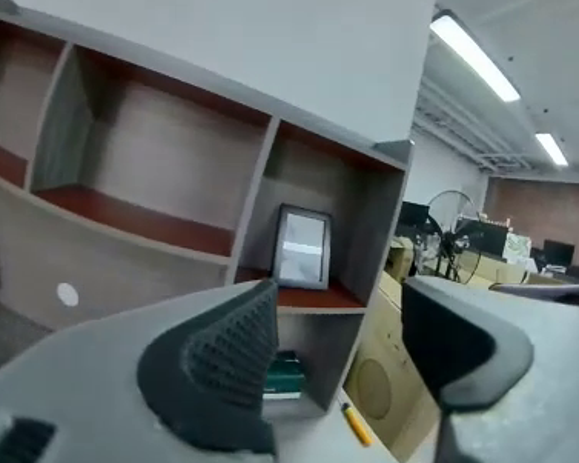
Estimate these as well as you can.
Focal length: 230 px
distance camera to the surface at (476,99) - 2.053 meters.
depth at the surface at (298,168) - 0.455 meters.
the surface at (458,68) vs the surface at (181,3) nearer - The surface at (181,3).
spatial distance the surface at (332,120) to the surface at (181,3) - 0.385 meters.
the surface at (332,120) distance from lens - 0.441 meters.
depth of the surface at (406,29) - 0.409 meters.
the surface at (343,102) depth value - 0.433 meters.
